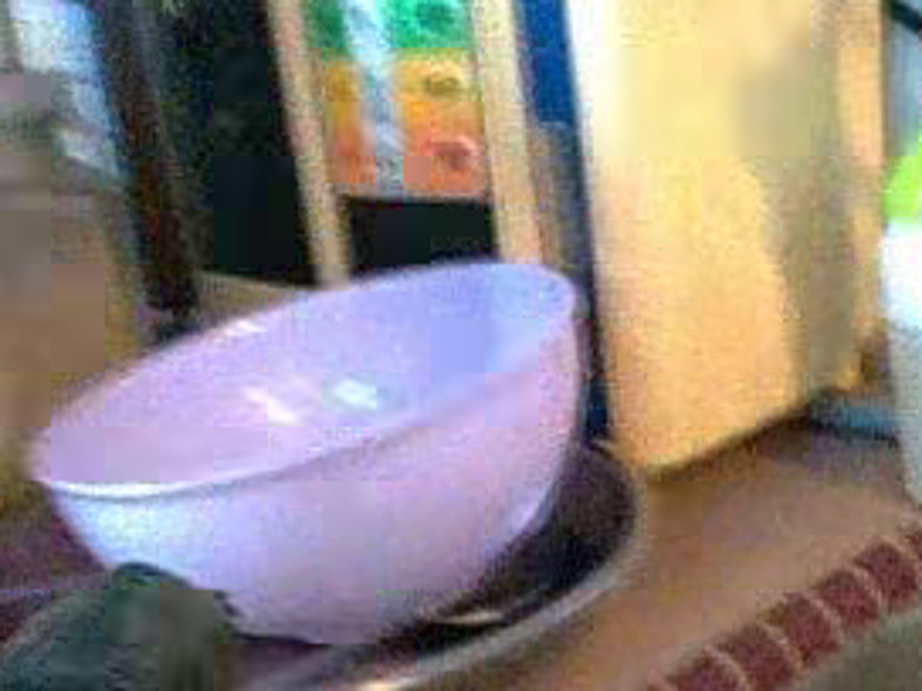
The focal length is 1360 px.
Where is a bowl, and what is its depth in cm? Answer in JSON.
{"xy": [330, 458], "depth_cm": 28.7}
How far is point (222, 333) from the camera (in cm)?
40.1
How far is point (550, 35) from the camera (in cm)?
34.8
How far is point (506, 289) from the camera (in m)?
0.376
